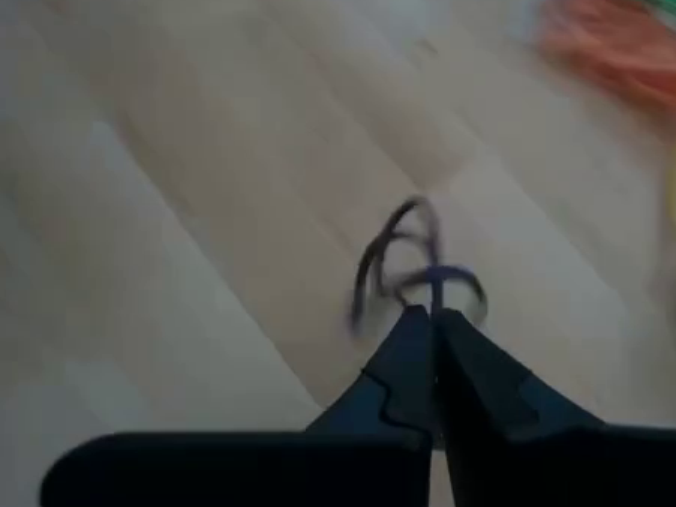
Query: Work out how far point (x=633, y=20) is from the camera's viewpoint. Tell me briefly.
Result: It's 22.7 centimetres away.
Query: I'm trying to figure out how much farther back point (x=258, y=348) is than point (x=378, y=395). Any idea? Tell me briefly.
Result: 10.6 centimetres, approximately.
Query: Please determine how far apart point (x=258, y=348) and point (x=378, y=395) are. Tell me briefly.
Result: 11.2 centimetres
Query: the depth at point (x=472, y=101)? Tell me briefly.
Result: 22.7 centimetres or so.
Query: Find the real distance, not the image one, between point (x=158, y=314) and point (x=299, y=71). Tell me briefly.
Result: I get 12.0 centimetres.
